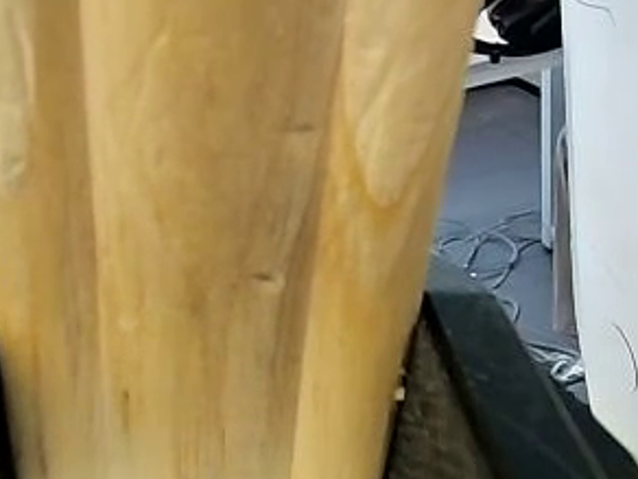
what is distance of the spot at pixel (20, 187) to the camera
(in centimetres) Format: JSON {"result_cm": 5.8}
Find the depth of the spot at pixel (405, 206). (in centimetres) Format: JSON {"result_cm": 6.3}
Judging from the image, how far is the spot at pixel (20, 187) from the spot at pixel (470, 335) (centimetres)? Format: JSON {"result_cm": 4.7}
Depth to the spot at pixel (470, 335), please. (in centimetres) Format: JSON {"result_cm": 7.1}
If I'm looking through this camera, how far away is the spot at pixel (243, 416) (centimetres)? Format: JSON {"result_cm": 7.2}
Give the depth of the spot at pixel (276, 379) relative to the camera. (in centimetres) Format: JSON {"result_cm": 7.0}
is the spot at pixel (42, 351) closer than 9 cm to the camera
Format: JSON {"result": true}
